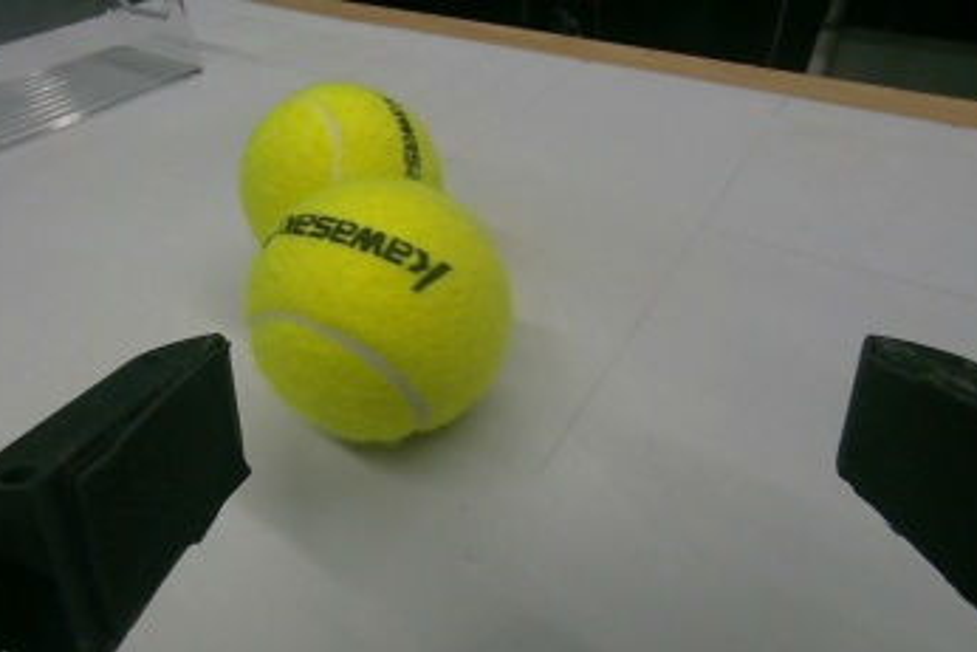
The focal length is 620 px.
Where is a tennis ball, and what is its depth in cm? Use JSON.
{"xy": [376, 283], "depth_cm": 12.6}
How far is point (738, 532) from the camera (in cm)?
14.6
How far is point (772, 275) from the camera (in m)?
0.219
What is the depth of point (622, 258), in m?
0.229
